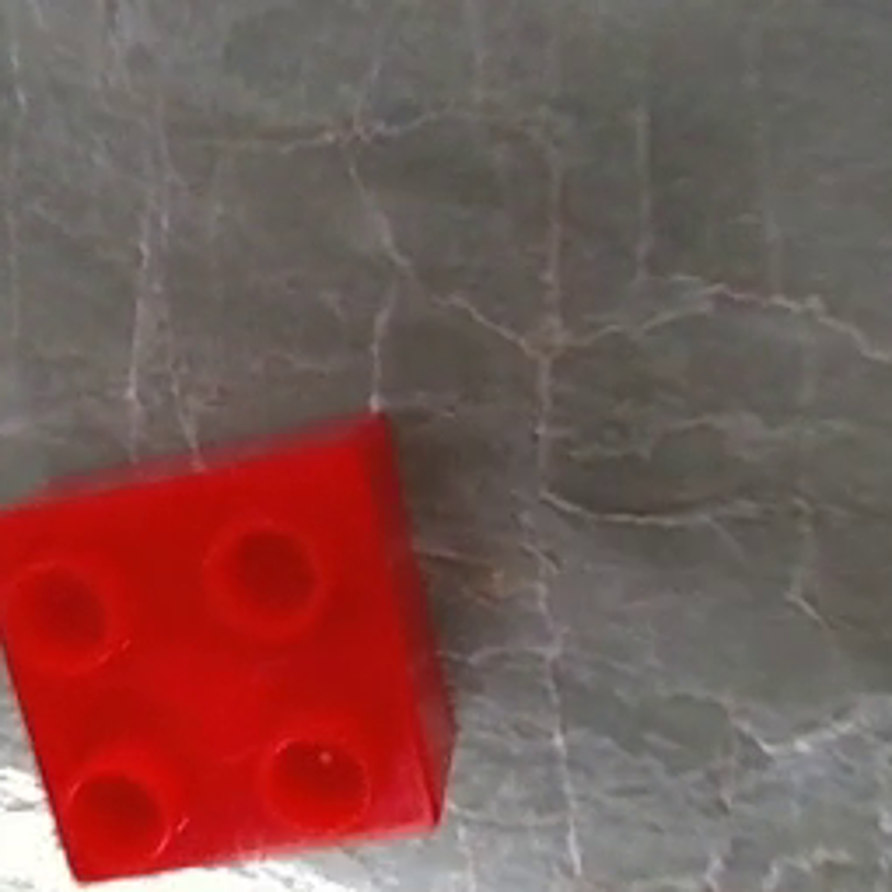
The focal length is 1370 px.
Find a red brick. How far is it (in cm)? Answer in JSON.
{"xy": [215, 641], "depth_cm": 10.5}
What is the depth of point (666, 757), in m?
0.12
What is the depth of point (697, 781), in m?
0.12
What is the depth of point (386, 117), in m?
0.11
